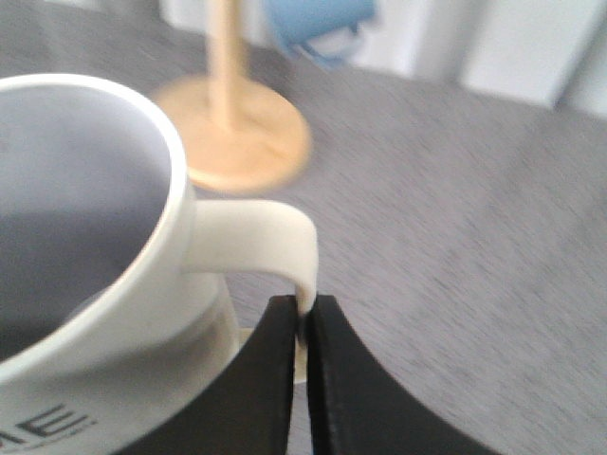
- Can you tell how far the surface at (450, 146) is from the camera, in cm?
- roughly 42.6 cm
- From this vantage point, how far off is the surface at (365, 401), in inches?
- roughly 2.7 in
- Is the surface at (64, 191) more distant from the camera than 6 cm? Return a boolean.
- true
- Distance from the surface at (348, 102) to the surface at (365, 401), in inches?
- roughly 15.7 in
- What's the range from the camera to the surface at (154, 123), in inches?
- roughly 3.9 in
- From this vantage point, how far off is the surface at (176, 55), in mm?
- roughly 447 mm
